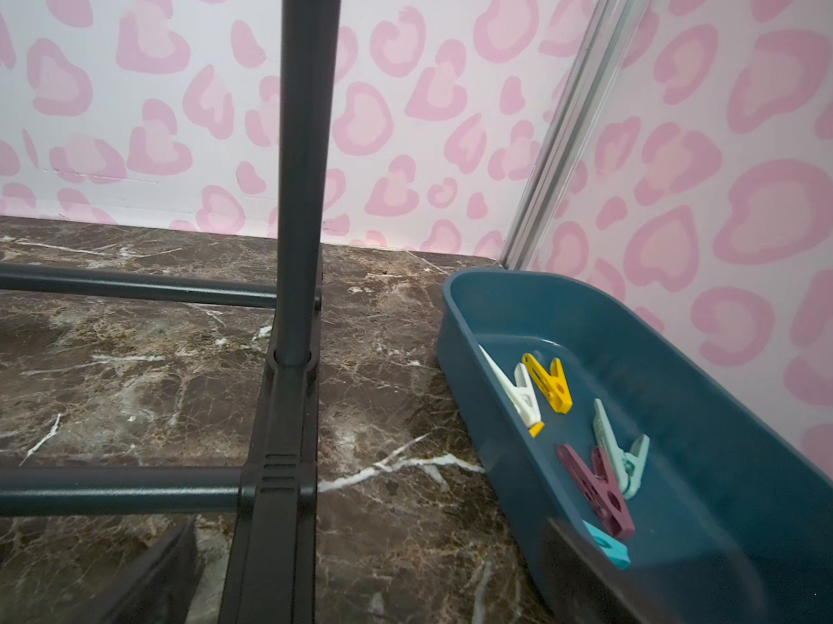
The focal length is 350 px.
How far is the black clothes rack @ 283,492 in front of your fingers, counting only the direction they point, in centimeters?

4.8 centimeters.

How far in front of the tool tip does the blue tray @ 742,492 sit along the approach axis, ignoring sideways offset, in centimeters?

8.5 centimeters.

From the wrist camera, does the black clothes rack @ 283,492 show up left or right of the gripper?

Left.

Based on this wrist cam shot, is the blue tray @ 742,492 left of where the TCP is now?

Nope.

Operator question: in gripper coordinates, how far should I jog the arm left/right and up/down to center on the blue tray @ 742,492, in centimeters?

22.3 centimeters to the right; 9.4 centimeters down.

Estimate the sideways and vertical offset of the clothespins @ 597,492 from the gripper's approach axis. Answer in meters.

0.140 meters to the right; 0.099 meters down.

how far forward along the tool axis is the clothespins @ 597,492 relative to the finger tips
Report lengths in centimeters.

8.8 centimeters.

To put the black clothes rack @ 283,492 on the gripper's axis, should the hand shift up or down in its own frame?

Down.

